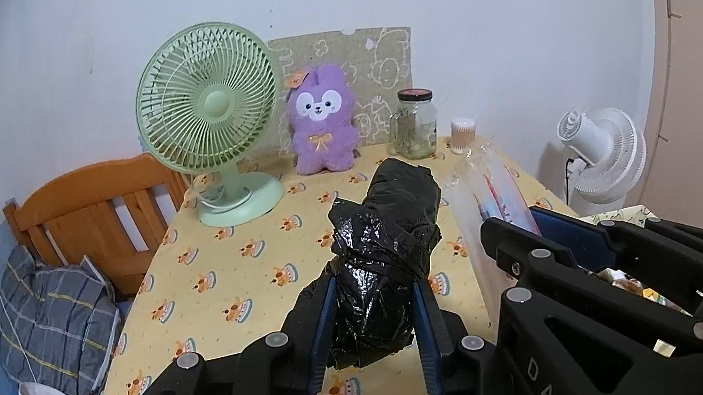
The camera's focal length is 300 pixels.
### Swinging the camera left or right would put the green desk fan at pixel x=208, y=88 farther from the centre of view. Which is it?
right

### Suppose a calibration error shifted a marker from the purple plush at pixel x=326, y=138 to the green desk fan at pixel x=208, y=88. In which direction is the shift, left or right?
left

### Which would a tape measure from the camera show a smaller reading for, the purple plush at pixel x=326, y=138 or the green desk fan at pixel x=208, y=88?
the green desk fan

